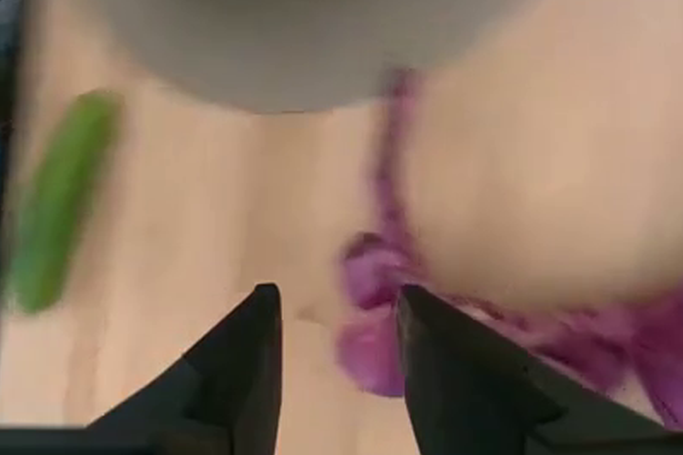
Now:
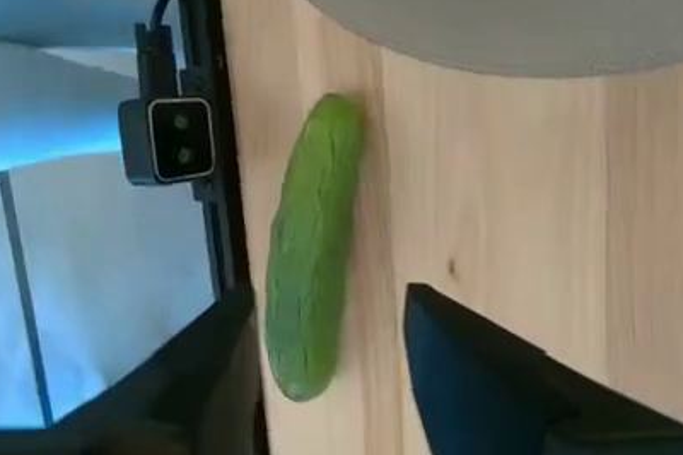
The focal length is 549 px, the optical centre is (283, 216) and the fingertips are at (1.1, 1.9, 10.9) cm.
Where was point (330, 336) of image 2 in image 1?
[60, 264]
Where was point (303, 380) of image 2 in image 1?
[35, 292]
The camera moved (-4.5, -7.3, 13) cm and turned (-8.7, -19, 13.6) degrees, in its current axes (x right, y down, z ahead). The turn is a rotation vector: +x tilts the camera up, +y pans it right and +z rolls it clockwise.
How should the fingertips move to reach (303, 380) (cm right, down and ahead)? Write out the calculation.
Same point in image 1: (35, 292)
Lens distortion: small
Corrected for the turn = (35, 292) rotated by (8.7, 19, -13.6) degrees = (245, 236)
Shift in y = 236 - 380 = -144 px
Pixels from centre = 236 - 216 = 20 px
Depth = (focal length * move down - pixels from centre * move ahead) / shift = (549 * (-7.3) - 20 * 13) / (-144) = (-4007.7 - 260) / (-144) = -4267.7 / (-144) = 29.6 cm
Right of the camera = (x - centre x) * depth / focal length = (303 - 283) * 29.6 / 549 = 1.1 cm
Down from the camera = (y - centre y) * depth / focal length = (380 - 216) * 29.6 / 549 = 8.8 cm
Offset = (right, down, depth) - fingertips = (1.1, 8.8, 29.6) - (1.1, 1.9, 10.9) = (0.0, 6.9, 18.7) cm
Would closing now pinch that exact spot? no
